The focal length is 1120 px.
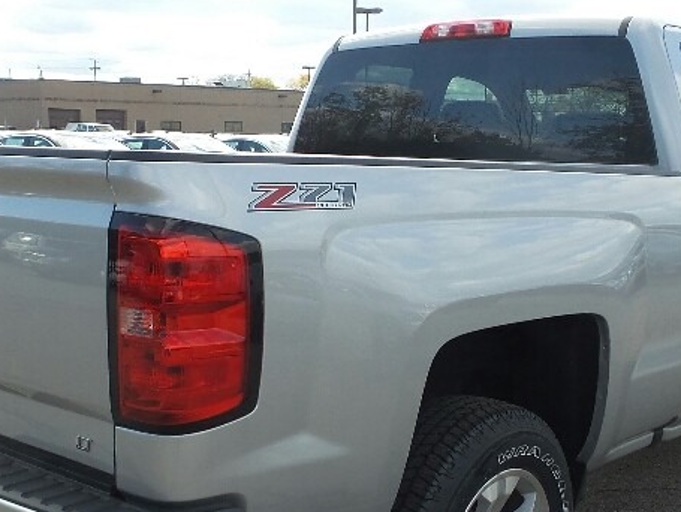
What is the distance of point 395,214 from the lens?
2.77 metres

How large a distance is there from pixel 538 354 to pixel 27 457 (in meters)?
1.70

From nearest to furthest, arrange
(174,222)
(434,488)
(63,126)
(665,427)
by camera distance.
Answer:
(174,222) → (434,488) → (665,427) → (63,126)

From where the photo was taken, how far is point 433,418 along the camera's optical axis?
2988 millimetres

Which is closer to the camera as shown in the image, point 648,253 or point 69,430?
point 69,430

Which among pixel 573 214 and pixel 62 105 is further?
pixel 62 105

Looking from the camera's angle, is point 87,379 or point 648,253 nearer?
point 87,379

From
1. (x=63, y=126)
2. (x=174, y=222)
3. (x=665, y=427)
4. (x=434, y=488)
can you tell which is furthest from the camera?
(x=63, y=126)

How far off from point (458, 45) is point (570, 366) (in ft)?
5.02

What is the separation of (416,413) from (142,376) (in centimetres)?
78

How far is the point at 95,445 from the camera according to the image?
2437 mm

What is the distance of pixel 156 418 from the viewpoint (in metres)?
2.32

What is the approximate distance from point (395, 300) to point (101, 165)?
0.77 m

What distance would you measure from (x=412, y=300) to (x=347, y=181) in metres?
0.33

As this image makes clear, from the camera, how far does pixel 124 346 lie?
233 cm

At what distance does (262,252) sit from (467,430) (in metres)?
0.87

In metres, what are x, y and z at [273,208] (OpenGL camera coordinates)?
(-0.15, 0.10, -2.47)

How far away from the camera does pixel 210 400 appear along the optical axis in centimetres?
234

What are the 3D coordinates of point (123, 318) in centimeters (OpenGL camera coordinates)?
(-45, -13, -233)

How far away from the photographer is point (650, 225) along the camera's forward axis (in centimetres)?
369

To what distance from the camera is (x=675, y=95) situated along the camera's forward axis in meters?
4.12

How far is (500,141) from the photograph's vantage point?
171 inches

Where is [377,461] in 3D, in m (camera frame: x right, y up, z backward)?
(0.09, -0.50, -2.69)
